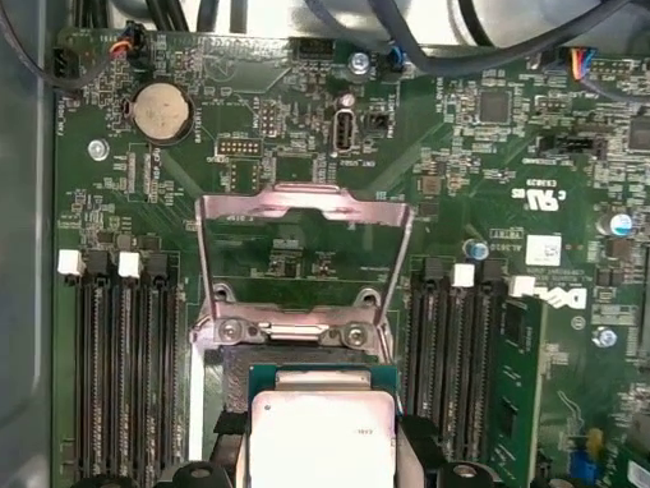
Question: Is point (540, 339) nearer than 80 mm to the camera or not? (yes/no)
Answer: No

Question: Tell me how far it is between point (81, 304) and the motherboard at (499, 143). (Unit: millimetres) Digits only.
Answer: 169

Question: What's the depth to point (119, 84) in millimetres? Digits only.
Answer: 181

Question: What depth would a depth sensor at the camera report for point (296, 302) in millimetres? Digits only.
Answer: 193

Question: What's the distance from my viewpoint to the motherboard at (499, 143) in millimetres? Digits only.
Answer: 195

Question: If you stretched a string from point (296, 302) straight to point (540, 339), how long would it be in millimetres? Digits only.
Answer: 85

